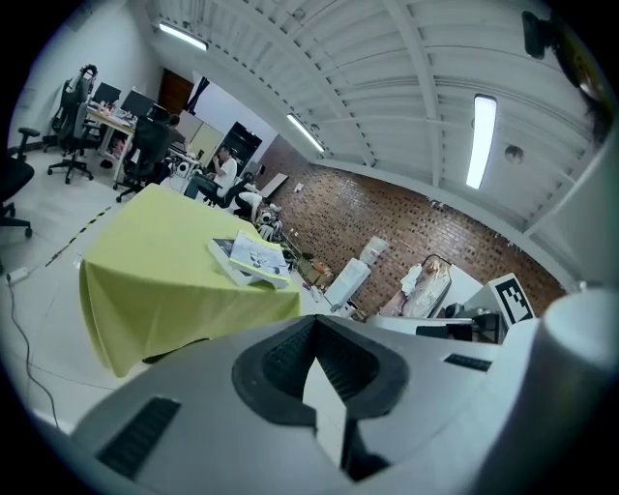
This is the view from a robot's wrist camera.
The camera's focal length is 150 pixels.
3D dist pixel (427, 139) to the stacked books at (256, 260): 2.79 m
depth of pixel (280, 173): 5.26 m
the stacked books at (256, 260) depth (from camera): 0.44 m
depth of pixel (401, 235): 2.25 m
pixel (213, 274) z distance from camera: 0.33 m
deeper object, pixel (285, 149) vs pixel (400, 302): Pixel (285, 149)
